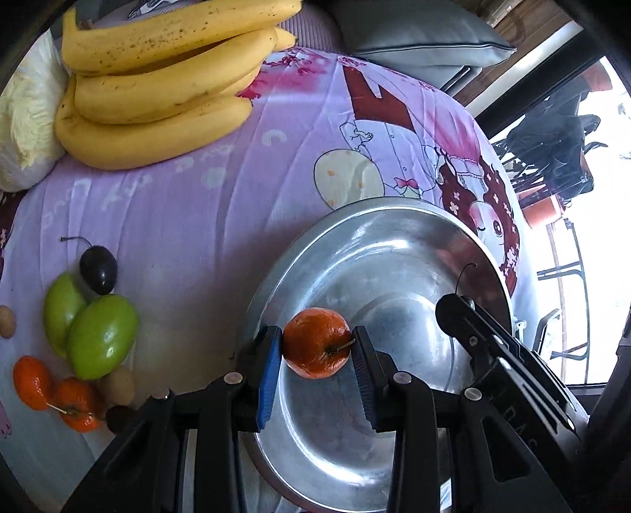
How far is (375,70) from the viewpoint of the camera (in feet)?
0.796

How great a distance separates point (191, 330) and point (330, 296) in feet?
0.298

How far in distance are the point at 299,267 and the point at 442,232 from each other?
0.383 ft

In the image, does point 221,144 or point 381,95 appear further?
point 381,95

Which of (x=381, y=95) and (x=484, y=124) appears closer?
(x=381, y=95)

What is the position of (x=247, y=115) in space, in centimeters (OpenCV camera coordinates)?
(-5.4, -12.6, 16.1)

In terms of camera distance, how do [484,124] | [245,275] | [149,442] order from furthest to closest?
1. [484,124]
2. [245,275]
3. [149,442]

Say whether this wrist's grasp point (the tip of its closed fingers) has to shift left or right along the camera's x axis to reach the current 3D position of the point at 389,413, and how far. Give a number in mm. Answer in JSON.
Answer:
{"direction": "right", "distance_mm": 26}

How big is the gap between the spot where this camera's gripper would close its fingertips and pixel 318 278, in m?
0.036

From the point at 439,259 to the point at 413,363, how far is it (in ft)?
0.281

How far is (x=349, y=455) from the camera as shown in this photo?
13.7 cm

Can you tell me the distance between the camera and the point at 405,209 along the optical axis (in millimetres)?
155

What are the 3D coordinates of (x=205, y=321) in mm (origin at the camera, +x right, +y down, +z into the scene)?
(-64, 29, 129)

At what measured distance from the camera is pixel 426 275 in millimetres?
182

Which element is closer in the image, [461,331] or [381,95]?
[461,331]

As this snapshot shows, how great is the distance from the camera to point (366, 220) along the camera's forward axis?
0.154 m

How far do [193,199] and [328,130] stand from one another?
12.9 cm

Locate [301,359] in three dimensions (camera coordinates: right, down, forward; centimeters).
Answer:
(-0.6, 4.3, 11.1)

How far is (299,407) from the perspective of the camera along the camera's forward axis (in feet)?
0.446

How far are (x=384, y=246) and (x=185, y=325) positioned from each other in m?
0.145

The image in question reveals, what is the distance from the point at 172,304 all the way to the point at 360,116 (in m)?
0.232

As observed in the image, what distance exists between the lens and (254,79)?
0.597 feet

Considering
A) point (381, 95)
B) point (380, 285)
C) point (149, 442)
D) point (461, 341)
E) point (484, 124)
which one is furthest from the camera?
point (484, 124)

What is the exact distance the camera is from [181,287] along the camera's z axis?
0.129 meters

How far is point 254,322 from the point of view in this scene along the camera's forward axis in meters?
0.110

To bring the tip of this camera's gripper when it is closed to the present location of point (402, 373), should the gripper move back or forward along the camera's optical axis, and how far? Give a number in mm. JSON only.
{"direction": "back", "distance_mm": 50}

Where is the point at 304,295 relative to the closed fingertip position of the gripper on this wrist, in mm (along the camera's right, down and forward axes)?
(-6, -21, 11)
